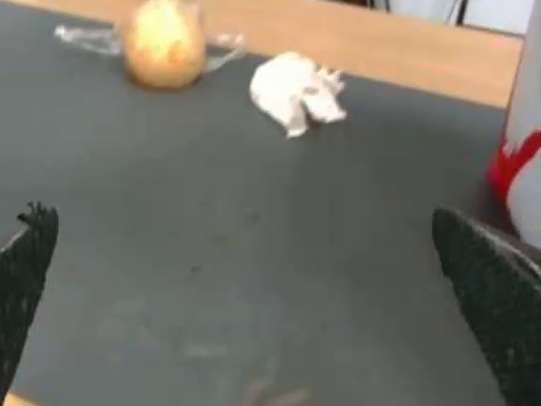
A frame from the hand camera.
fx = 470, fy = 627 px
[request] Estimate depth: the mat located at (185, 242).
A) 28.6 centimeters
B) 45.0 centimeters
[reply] A)
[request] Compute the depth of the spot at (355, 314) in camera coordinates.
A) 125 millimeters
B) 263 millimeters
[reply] B)
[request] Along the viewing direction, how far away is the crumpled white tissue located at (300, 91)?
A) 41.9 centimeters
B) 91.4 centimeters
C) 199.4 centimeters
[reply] A)
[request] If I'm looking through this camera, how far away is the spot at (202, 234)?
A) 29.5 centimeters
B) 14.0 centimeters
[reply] A)
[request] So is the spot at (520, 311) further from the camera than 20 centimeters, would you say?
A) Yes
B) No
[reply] B)
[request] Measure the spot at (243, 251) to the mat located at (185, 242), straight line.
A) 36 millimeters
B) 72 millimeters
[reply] A)
